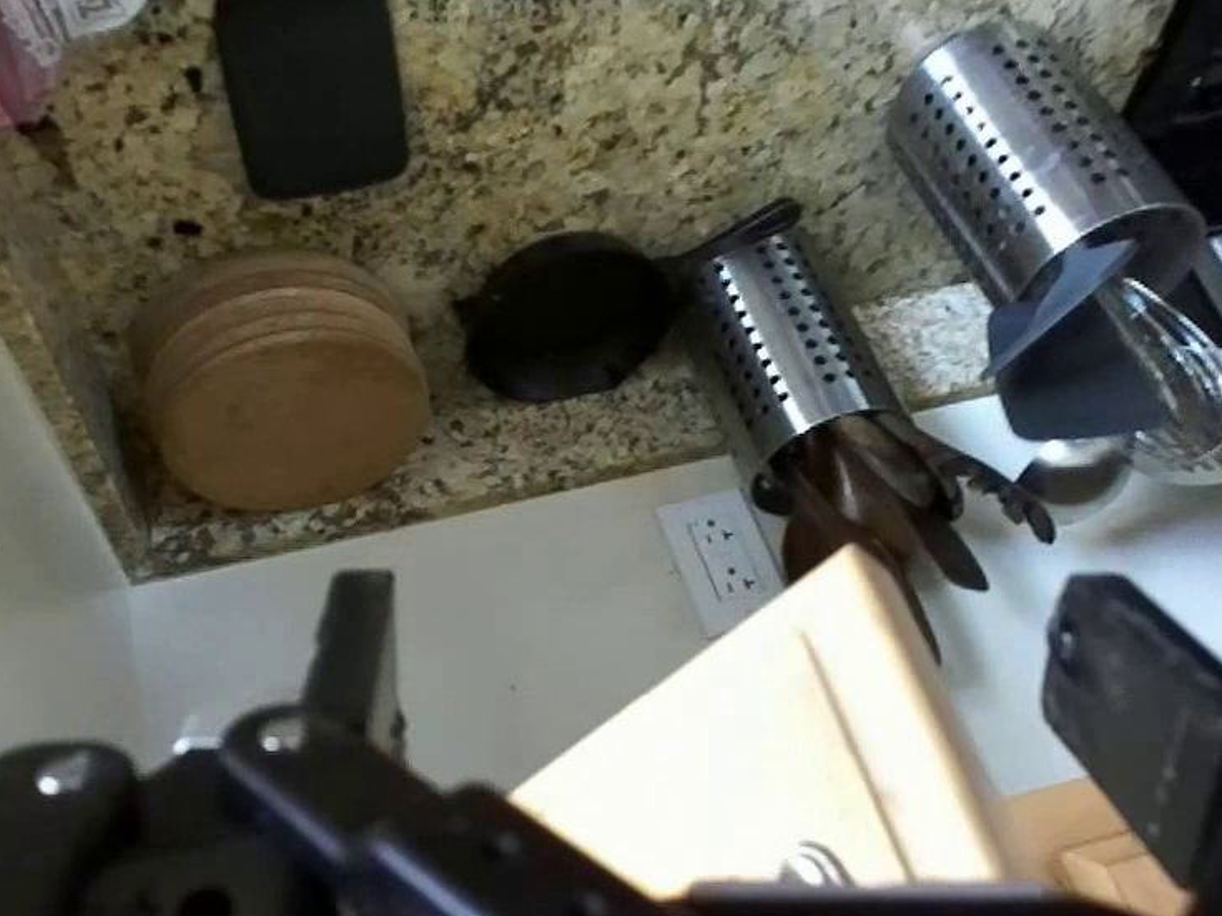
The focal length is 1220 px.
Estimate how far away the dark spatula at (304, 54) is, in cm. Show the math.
Real size ≈ 9.3 cm
Endpoints: (223, 67), (392, 40)
Apparent size = √((392 - 223)² + (67 - 40)²) = 171 px
Distance = focal length · real size / apparent size = 1220 · 9.3 / 171 = 66.4 cm
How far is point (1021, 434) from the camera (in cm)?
67.0
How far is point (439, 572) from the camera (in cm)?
88.1
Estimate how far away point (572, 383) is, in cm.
92.5
